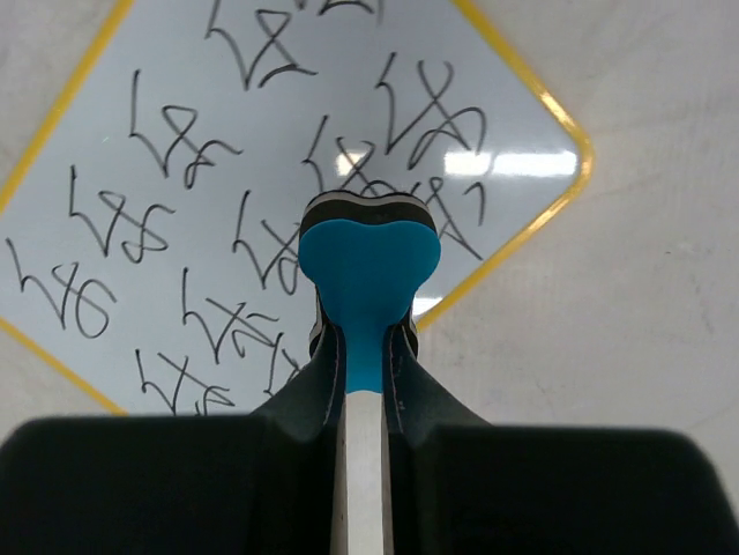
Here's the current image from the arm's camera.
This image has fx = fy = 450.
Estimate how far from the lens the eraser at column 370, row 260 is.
The eraser at column 370, row 260 appears at a camera distance of 132 millimeters.

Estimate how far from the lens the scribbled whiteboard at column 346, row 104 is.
The scribbled whiteboard at column 346, row 104 appears at a camera distance of 212 millimeters.

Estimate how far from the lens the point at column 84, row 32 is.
The point at column 84, row 32 appears at a camera distance of 212 millimeters.

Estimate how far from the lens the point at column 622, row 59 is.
The point at column 622, row 59 appears at a camera distance of 197 millimeters.

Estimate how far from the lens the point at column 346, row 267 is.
The point at column 346, row 267 appears at a camera distance of 132 millimeters.

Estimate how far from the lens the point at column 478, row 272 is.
The point at column 478, row 272 appears at a camera distance of 233 millimeters.

